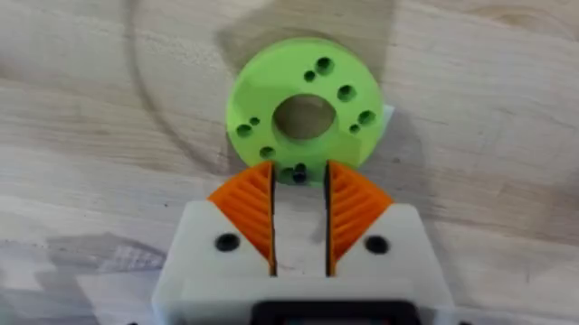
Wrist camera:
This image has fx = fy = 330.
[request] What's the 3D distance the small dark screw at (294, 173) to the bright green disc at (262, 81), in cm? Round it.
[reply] 6 cm.
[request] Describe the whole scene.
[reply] A white gripper with two orange ribbed fingers comes in from the bottom of the view, with its fingertips at the near edge of a bright green ring. The ring has a large central opening and several smaller holes around it. The surface beneath is pale wood grain with soft shadows across it.
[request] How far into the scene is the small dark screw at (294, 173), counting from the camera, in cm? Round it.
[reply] 21 cm.
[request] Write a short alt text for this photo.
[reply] A gripper with orange ribbed fingers reaches toward a green ring on a wooden surface.
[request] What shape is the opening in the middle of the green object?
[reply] The opening is round.
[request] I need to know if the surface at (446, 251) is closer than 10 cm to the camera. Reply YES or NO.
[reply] NO.
